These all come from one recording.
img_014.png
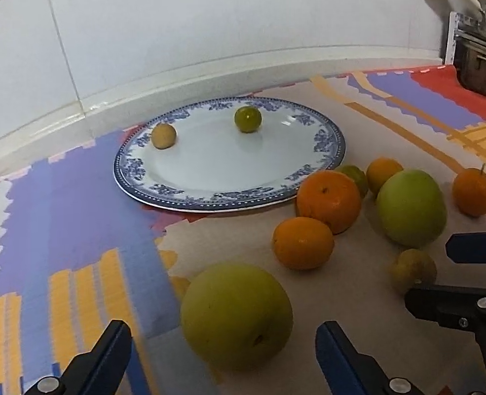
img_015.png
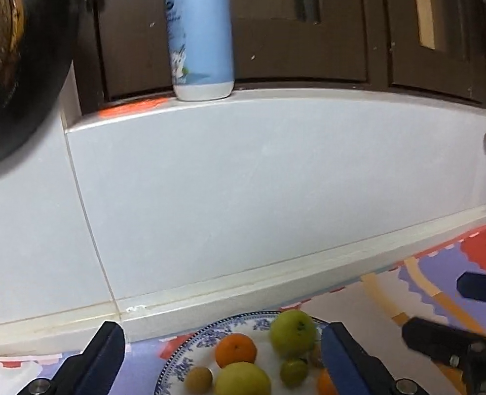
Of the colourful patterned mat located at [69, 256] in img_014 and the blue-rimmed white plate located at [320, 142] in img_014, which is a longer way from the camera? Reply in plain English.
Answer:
Comparing the blue-rimmed white plate located at [320, 142] in img_014 and the colourful patterned mat located at [69, 256] in img_014, the more distant object is the blue-rimmed white plate.
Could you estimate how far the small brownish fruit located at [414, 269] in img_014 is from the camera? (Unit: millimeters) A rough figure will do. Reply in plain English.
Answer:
From where the picture was taken, the small brownish fruit located at [414, 269] in img_014 is about 143 millimeters away.
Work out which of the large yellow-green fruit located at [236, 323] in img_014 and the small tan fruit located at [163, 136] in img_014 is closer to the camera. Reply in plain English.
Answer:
Between the large yellow-green fruit located at [236, 323] in img_014 and the small tan fruit located at [163, 136] in img_014, the one that comes first in depth is the large yellow-green fruit.
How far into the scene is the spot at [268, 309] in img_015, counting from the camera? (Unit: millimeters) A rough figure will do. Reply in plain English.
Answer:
The distance between the lens and the spot at [268, 309] in img_015 is 344 millimeters.
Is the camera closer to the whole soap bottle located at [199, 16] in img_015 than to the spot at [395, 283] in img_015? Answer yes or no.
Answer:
Yes.
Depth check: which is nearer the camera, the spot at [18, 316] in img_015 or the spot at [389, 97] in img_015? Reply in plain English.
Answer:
Of the spot at [18, 316] in img_015 and the spot at [389, 97] in img_015, the lower depth value goes to the spot at [18, 316] in img_015.
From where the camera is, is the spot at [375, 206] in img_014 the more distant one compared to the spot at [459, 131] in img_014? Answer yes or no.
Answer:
No.
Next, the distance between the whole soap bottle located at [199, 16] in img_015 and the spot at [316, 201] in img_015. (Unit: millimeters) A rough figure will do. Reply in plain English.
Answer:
As the crow flies, the whole soap bottle located at [199, 16] in img_015 to the spot at [316, 201] in img_015 is 227 millimeters.
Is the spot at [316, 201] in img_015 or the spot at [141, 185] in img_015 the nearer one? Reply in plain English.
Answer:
When the spot at [316, 201] in img_015 and the spot at [141, 185] in img_015 are compared by distance to the camera, the closer is the spot at [141, 185] in img_015.
